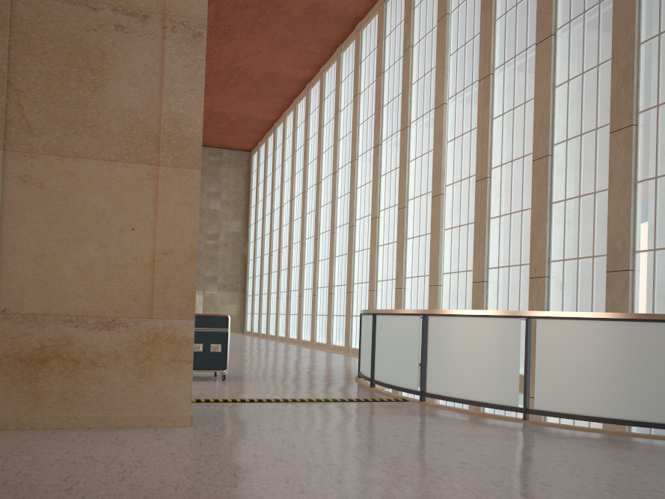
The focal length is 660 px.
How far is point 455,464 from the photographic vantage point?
7.02m

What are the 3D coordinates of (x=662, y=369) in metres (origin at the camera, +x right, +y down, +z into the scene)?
(4.72, 1.72, 9.36)

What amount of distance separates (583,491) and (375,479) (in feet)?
6.39

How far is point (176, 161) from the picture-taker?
913cm

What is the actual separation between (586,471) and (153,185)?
643 cm

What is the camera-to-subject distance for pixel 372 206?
3256cm

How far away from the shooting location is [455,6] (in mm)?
25958

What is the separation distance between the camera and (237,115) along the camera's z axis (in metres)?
53.5

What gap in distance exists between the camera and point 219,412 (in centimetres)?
1022

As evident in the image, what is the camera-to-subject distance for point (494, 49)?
22.9 meters

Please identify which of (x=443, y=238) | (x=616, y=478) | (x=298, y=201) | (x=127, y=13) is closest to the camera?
(x=616, y=478)

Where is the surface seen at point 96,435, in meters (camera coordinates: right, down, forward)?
(-2.90, 2.28, 7.96)

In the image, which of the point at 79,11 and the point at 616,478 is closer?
the point at 616,478

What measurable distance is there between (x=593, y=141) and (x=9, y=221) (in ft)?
47.8

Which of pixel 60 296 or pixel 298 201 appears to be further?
pixel 298 201

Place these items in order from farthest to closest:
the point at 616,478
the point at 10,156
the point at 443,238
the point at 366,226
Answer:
the point at 366,226
the point at 443,238
the point at 10,156
the point at 616,478

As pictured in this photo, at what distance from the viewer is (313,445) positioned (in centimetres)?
783

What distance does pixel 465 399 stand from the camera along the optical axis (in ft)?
37.2

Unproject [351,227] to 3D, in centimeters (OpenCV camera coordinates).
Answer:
(99, -113, 3531)

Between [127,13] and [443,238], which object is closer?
[127,13]

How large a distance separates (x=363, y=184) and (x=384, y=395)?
2190 centimetres

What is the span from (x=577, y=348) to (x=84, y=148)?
7622 mm

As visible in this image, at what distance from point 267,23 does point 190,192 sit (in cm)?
3000
